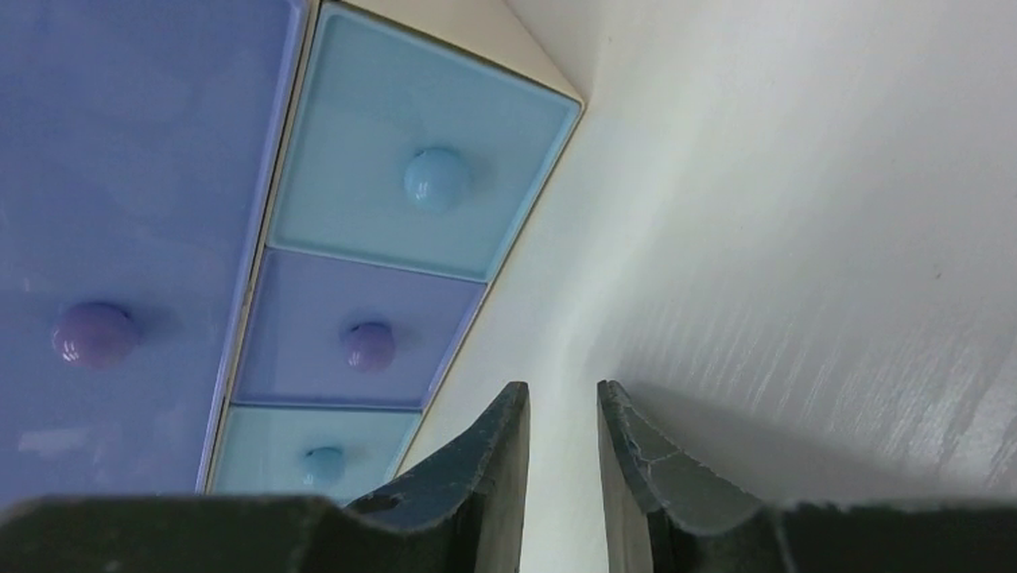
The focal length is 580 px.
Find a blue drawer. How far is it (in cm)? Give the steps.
Position in the image: (358, 324)
Opposite edges: (249, 324), (449, 357)
Size in the image = sqrt((449 - 249)^2 + (357 - 324)^2) = 203 px
Real size: about 7.4 cm
Depth = focal length * real size / size in the image = 580 * 7.4 / 203 = 21.1 cm
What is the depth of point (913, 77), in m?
0.10
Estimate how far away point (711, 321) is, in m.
0.13
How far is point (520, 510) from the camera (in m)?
0.12
